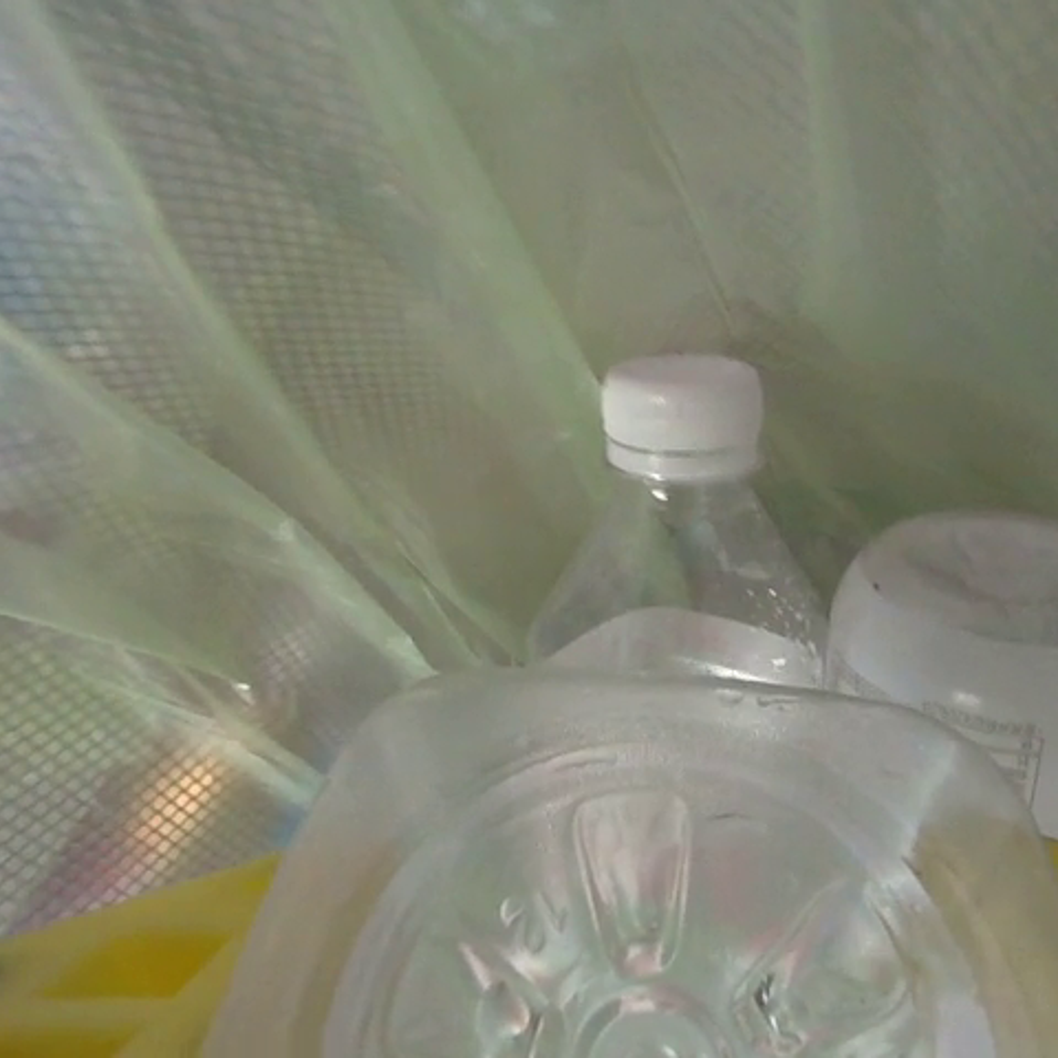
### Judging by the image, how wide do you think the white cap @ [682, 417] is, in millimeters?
My estimate is 31 mm.

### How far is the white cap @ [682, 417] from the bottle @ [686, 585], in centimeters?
Estimated: 4.1 cm.

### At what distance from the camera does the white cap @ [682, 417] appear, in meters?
It's roughly 0.163 m from the lens.

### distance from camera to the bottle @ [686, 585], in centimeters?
About 18.6 cm.

